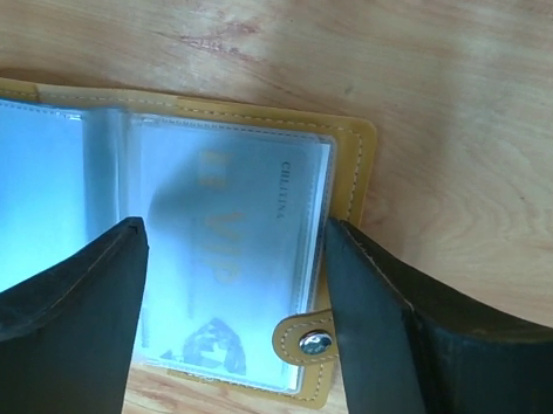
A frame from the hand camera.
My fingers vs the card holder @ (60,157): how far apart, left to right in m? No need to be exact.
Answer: Left by 0.05 m.
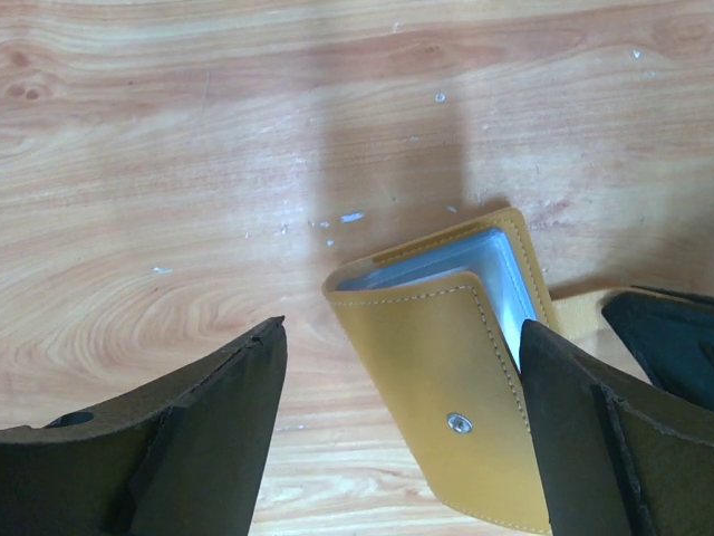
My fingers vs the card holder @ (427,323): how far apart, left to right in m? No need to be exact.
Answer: Right by 0.01 m.
